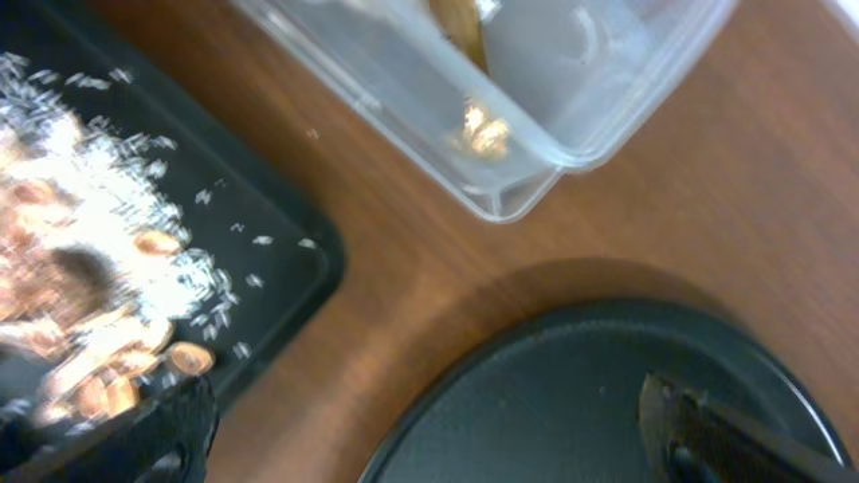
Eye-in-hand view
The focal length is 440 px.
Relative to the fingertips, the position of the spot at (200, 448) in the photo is lower.
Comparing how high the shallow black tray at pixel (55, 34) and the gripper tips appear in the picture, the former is higher.
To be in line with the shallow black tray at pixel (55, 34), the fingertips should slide 7.6 inches left.
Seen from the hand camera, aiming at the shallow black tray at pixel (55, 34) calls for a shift up.
